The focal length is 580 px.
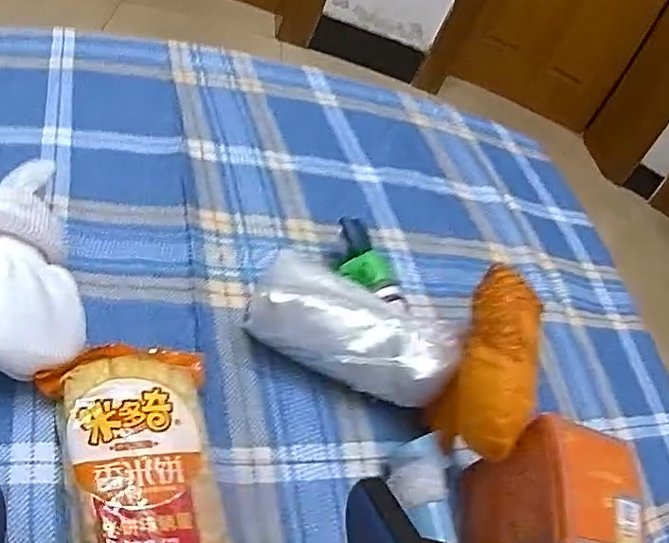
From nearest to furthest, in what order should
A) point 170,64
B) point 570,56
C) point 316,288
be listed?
point 316,288 < point 170,64 < point 570,56

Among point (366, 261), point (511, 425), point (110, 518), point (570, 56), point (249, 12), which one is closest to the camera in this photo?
point (110, 518)

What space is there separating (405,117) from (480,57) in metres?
1.837

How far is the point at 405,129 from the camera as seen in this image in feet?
1.169

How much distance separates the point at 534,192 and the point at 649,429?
0.568 feet

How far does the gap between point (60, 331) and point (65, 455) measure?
34 millimetres

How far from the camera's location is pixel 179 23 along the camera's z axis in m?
1.553

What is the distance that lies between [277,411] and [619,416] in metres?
0.185

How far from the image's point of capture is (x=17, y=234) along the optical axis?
0.476 feet

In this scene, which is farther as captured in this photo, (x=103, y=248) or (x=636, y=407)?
(x=636, y=407)

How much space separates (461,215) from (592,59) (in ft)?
7.004

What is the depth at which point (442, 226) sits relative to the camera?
299mm

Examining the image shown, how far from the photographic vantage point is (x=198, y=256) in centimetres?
21.7

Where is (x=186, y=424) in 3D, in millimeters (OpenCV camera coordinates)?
(-39, 40, 147)

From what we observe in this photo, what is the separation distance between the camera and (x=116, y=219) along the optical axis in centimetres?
21.4

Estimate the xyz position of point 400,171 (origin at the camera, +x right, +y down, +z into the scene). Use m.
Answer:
(0.038, -0.055, 0.319)

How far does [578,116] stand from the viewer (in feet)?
7.275

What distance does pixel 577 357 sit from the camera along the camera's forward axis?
278 millimetres

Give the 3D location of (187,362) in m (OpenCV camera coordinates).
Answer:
(-0.044, 0.027, 0.168)

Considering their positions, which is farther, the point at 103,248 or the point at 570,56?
the point at 570,56

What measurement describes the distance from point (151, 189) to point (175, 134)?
0.148 feet

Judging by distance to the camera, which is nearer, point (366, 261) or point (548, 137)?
point (366, 261)

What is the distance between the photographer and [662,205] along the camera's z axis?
7.230 feet
